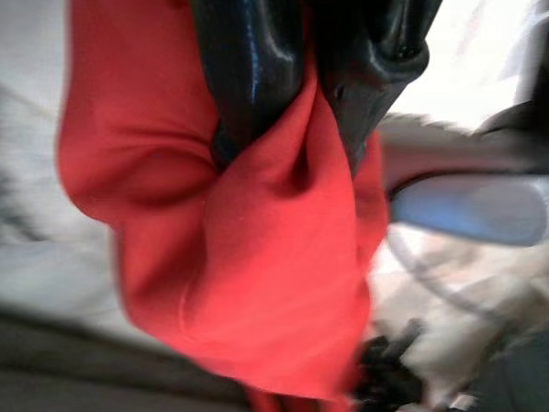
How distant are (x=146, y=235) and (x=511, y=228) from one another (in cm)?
26.6

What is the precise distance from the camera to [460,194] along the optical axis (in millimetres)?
267

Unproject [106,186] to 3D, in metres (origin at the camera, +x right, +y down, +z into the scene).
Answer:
(-0.052, -0.006, 0.111)

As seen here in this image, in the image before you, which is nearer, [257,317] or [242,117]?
[242,117]

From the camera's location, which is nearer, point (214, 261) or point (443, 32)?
point (214, 261)

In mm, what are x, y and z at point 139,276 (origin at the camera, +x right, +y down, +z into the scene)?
(-37, 20, 101)

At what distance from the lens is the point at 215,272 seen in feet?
0.236

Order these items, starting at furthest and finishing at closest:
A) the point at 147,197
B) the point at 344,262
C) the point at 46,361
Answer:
the point at 46,361 → the point at 147,197 → the point at 344,262

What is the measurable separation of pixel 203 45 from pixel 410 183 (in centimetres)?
25.3

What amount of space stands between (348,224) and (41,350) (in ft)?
3.426

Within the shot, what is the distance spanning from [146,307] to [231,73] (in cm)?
7.1

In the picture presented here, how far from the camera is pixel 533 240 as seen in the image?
10.41 inches

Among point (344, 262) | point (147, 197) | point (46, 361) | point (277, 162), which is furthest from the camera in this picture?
point (46, 361)

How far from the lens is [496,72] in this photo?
3.249 feet

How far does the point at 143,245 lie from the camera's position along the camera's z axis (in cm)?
10.2

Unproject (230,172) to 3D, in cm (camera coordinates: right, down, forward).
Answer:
(-0.8, -0.6, 6.5)

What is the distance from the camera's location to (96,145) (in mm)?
105

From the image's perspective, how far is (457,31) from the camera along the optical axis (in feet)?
2.889

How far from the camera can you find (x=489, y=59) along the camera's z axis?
3.140 feet

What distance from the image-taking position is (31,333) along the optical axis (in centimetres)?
88.3

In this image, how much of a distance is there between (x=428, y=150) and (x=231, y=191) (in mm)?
254

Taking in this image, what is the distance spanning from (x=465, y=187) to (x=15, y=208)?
36.30 inches

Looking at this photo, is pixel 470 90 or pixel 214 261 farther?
pixel 470 90
